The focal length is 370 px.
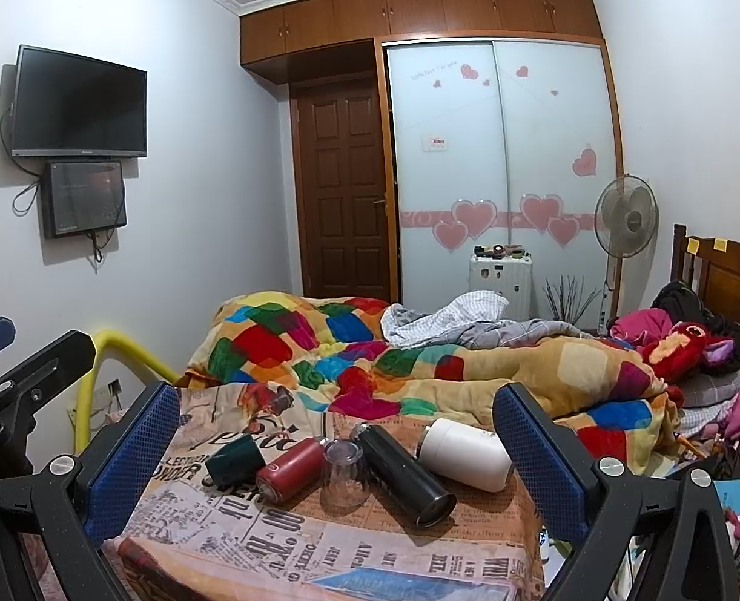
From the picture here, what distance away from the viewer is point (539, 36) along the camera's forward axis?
178.1 cm

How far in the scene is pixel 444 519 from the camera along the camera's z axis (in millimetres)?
442

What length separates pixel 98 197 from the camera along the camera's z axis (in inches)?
46.49

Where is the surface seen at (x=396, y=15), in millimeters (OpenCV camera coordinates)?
(231, -1865, 1943)

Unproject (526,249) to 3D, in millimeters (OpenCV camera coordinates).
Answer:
(999, -313, 2218)

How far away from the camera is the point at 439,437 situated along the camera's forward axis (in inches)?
20.05

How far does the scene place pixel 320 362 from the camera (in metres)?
1.132

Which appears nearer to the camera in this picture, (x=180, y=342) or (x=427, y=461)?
(x=427, y=461)

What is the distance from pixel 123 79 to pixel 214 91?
0.888m

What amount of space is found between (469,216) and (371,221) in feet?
3.244

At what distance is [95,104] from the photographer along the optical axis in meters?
1.078

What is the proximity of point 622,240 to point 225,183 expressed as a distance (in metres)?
2.390

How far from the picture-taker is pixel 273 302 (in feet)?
4.234

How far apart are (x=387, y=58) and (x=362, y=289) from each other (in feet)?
6.140

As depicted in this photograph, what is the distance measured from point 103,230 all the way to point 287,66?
6.511ft

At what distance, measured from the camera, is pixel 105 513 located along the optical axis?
6.0 centimetres

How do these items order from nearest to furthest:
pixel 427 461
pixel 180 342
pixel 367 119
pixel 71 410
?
pixel 427 461 < pixel 71 410 < pixel 180 342 < pixel 367 119

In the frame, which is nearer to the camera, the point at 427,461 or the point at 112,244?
the point at 427,461

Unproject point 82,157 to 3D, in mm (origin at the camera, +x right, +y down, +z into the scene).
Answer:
(-1146, -570, 1094)

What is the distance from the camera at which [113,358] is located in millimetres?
1365

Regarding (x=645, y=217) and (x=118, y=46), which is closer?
(x=118, y=46)

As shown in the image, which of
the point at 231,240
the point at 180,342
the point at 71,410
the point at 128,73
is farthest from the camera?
the point at 231,240

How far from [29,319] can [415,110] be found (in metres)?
2.354
